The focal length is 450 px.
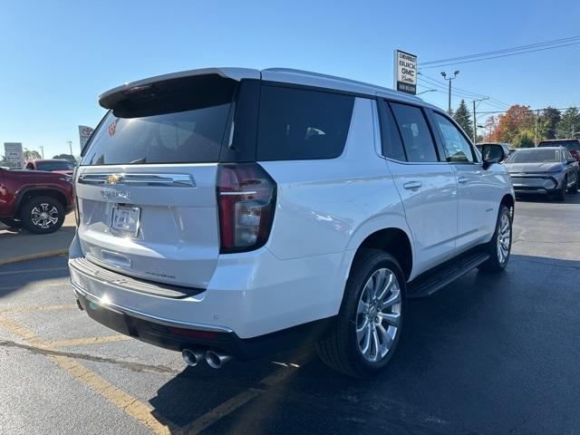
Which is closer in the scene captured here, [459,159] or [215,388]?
[215,388]

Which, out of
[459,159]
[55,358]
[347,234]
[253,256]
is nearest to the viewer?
[253,256]

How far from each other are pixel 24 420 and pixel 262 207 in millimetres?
1982

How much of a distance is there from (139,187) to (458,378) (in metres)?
2.44

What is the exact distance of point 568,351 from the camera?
3438mm

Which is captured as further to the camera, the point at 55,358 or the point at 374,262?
the point at 55,358

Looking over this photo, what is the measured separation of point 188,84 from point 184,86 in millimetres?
43

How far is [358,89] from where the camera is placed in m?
3.19

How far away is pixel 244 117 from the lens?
235cm

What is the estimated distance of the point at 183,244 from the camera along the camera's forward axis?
93.0 inches

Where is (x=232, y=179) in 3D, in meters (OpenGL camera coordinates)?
(-0.29, 0.19, -2.23)

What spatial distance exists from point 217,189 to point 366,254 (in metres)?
1.22

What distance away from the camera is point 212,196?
88.3 inches

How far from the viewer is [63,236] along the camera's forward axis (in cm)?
902

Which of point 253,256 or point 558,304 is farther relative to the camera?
point 558,304

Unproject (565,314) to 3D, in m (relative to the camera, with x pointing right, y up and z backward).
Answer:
(2.61, -0.91, -4.20)

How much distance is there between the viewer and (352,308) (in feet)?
9.04

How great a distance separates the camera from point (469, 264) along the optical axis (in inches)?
177

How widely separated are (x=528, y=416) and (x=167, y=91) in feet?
9.50

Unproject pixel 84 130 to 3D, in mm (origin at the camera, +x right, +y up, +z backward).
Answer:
(-6872, 2897, -14906)

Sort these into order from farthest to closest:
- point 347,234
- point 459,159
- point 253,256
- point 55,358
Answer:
1. point 459,159
2. point 55,358
3. point 347,234
4. point 253,256

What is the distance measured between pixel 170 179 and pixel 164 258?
428 mm

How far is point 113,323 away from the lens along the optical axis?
8.77 ft
